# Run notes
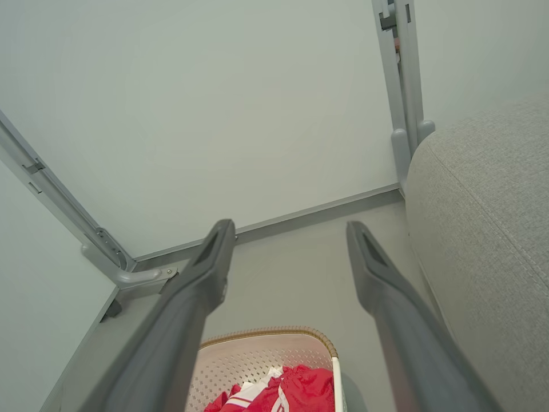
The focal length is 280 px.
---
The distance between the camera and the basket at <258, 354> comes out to 495 millimeters.
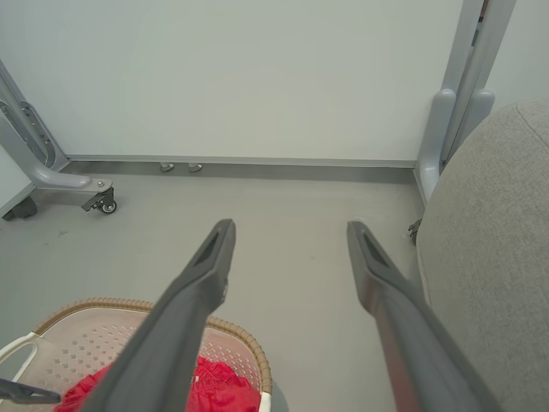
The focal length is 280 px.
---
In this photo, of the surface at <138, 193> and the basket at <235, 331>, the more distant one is the surface at <138, 193>.
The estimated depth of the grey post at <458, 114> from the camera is 511 millimeters.
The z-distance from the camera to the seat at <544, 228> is 177 millimeters.
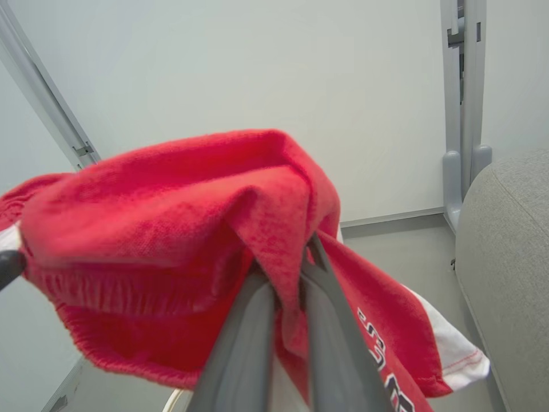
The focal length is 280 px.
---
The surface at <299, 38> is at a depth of 586 millimeters.
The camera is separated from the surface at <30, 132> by 644 millimeters.
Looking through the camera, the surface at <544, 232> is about 273 millimeters away.
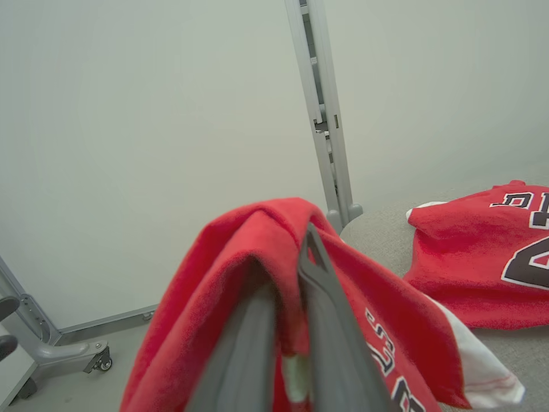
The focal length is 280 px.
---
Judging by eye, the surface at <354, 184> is 777 millimeters from the camera.
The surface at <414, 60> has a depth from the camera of 663 millimeters.
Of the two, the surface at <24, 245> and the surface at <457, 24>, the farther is the surface at <24, 245>.
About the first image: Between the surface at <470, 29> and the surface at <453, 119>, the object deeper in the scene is the surface at <453, 119>.
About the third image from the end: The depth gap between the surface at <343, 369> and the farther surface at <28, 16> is 144 millimeters.
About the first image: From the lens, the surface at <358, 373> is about 497 millimeters away.
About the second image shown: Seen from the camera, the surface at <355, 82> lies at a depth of 515 millimeters.
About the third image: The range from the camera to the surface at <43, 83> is 696 millimeters.
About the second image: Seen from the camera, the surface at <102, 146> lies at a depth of 731 millimeters.
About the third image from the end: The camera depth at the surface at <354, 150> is 612 millimeters.
